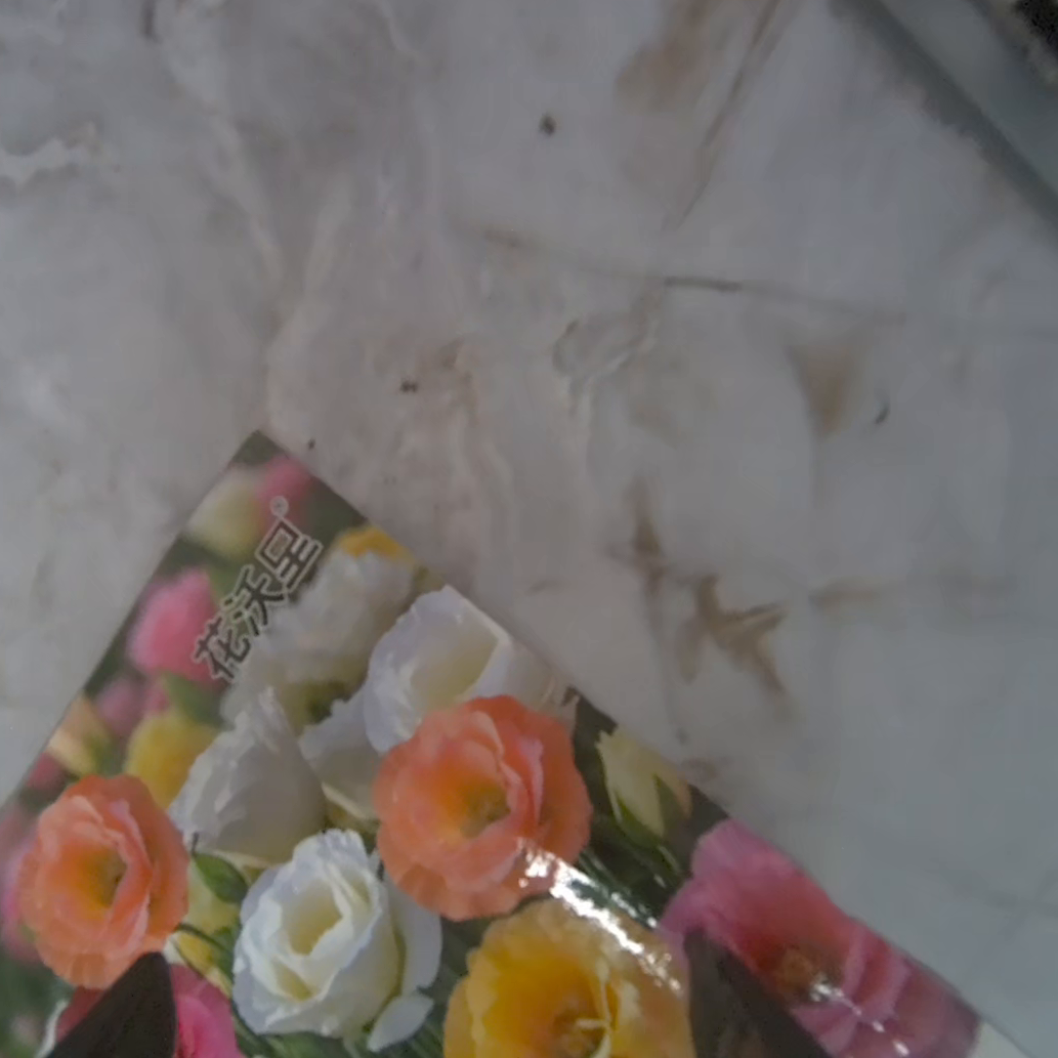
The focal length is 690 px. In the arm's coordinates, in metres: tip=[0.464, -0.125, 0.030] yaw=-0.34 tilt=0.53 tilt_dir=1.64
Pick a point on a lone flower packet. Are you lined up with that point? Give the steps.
Lone flower packet: pixel (423, 838)
Going straight down, the gripper lands at: (451, 957)
Error right in the image ≈ -0.005 m
Error up in the image ≈ 0.016 m
Image right, in the arm's axes = (cos(yaw), sin(yaw)) = (cos(-0.34), sin(-0.34)) = (0.943, -0.333)
Image up, in the arm's axes = (-sin(yaw), cos(yaw)) = (0.333, 0.943)
Move = error right × image right + error up × image up = -0.005 × (0.943, -0.333) + 0.016 × (0.333, 0.943) = (0.001, 0.017) m
New position = tip + move = (0.464, -0.125) + (0.001, 0.017) = (0.465, -0.108) m
Length of the move = √(0.001² + 0.017²) = 0.017 m
Lined up (within 0.02 m)? 0.017 < 0.02, so yes
